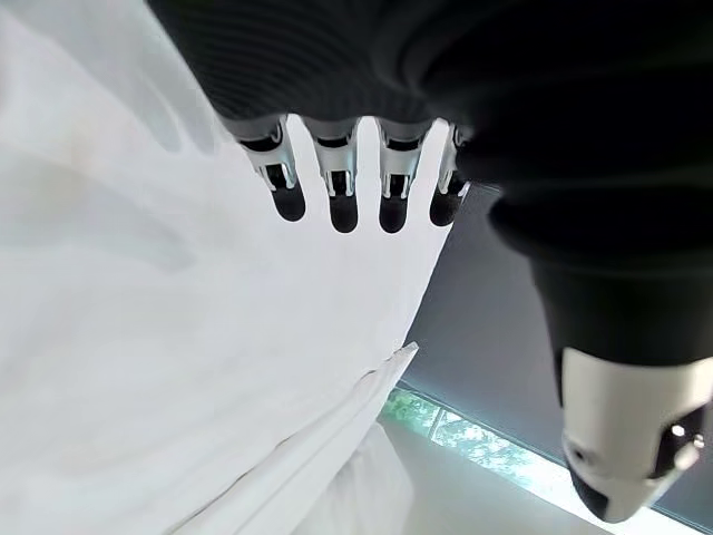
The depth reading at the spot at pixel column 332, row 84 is 7.1 centimetres.
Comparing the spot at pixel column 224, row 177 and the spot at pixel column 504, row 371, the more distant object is the spot at pixel column 504, row 371.
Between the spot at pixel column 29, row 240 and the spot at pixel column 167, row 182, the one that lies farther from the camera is the spot at pixel column 167, row 182.
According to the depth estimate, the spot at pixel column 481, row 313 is 119.0 centimetres from the camera.
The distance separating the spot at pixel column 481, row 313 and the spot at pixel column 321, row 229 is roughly 97.4 centimetres.
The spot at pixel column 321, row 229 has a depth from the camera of 33.5 centimetres.
